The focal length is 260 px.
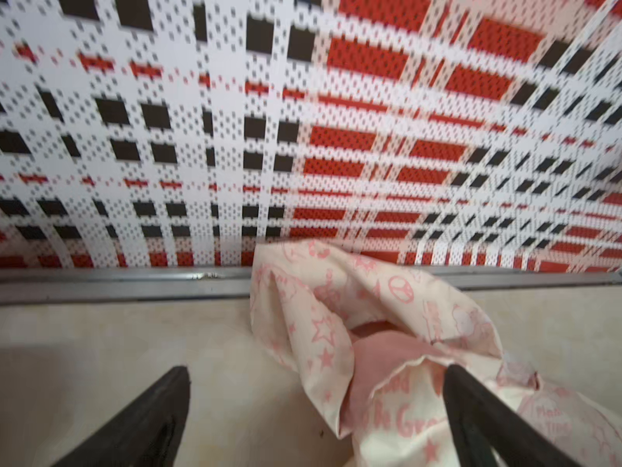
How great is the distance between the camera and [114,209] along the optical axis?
277mm

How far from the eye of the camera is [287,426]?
0.239m

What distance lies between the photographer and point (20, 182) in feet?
0.778

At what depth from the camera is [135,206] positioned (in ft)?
0.917

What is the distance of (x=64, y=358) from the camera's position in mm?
238

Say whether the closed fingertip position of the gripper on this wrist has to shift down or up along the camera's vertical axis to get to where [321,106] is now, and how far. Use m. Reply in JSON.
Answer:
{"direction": "up", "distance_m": 0.157}

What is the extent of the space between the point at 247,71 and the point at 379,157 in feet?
0.514

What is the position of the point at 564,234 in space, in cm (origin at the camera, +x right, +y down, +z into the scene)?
(44.4, 0.2, 45.2)

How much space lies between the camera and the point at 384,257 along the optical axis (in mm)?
421

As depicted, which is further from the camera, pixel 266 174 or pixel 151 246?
pixel 151 246

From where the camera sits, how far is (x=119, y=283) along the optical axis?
0.309 m

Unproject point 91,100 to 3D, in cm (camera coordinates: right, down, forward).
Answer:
(-16.8, -9.5, 20.2)

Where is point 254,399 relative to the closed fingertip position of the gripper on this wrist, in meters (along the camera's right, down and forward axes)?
(-0.054, 0.095, 0.152)

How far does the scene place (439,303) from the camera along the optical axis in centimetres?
28.6

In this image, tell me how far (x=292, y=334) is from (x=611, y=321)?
53.0cm

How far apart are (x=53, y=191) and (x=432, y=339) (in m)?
0.385

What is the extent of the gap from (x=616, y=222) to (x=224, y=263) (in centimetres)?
65.0

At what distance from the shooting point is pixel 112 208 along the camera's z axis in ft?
0.902

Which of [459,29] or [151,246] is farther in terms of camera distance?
[151,246]

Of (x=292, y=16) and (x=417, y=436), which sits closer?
(x=417, y=436)

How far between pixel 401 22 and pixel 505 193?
28.5 cm

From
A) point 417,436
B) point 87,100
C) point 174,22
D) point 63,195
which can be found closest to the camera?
point 417,436

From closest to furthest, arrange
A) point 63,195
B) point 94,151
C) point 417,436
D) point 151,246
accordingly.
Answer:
point 417,436 → point 94,151 → point 63,195 → point 151,246

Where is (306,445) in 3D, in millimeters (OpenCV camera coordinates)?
(-4, 175, 232)

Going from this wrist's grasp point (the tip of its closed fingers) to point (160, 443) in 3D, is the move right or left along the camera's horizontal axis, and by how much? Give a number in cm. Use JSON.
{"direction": "left", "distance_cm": 4.8}

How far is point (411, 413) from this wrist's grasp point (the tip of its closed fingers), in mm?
101

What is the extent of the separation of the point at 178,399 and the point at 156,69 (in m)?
0.208
